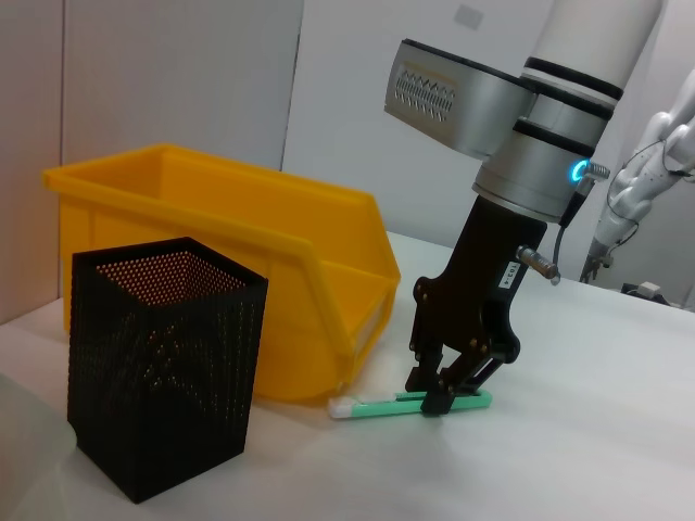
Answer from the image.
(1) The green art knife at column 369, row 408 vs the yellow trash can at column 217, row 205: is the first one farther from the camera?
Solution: no
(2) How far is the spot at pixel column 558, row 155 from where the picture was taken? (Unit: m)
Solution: 0.345
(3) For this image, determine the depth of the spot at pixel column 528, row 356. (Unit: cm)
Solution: 56.3
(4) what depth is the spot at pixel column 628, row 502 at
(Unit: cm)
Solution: 40.2
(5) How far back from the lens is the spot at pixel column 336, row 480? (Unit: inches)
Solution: 14.8
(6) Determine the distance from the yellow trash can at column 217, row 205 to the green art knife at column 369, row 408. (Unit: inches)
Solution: 8.3
